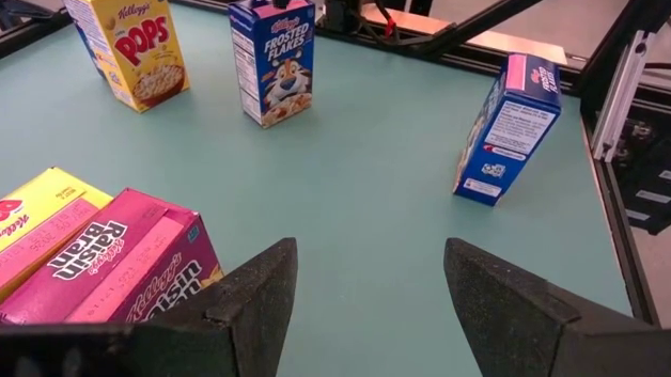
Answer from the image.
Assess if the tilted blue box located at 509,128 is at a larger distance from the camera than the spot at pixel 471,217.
no
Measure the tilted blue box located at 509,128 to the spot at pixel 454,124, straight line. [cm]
14.8 centimetres
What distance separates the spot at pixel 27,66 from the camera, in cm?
43.2 centimetres
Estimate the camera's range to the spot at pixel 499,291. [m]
0.075 metres
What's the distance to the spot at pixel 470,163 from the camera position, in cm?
31.2 centimetres
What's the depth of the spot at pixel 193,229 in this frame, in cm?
16.6 centimetres
